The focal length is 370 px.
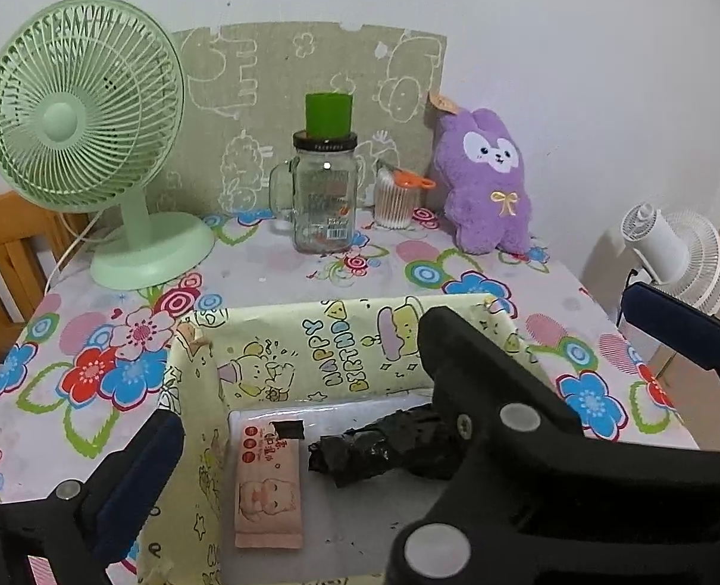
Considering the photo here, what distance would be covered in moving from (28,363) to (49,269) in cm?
34.3

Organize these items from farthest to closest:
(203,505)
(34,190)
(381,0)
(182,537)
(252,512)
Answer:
(381,0)
(34,190)
(252,512)
(203,505)
(182,537)

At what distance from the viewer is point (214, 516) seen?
0.15 m

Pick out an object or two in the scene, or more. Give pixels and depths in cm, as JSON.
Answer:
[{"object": "pink tissue pack", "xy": [268, 487], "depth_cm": 19.1}, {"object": "crumpled black bag", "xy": [388, 446], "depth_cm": 19.6}, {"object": "purple plush rabbit", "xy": [487, 184], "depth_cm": 44.6}, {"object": "cotton swab holder", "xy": [398, 199], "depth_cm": 48.1}, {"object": "yellow cartoon-print box", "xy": [304, 344], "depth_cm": 21.3}, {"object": "green desk fan", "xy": [90, 130], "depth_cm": 22.1}]

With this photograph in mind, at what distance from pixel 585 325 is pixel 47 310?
63.4 cm

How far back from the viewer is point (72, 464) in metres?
0.19

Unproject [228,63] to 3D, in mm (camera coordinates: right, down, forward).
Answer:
(-170, -310, 399)

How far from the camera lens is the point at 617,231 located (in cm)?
70.3

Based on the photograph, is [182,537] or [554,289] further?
[554,289]

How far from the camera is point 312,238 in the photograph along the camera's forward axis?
0.42m

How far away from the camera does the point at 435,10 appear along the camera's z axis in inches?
15.68

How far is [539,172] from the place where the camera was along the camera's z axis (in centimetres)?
58.5

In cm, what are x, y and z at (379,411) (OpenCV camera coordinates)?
(1.5, 8.4, 24.9)

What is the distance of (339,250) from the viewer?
0.44 meters

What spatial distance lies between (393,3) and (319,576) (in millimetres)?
606

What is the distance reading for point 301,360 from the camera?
8.60 inches

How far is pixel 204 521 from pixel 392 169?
47.1 cm

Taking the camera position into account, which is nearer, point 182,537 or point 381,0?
point 182,537
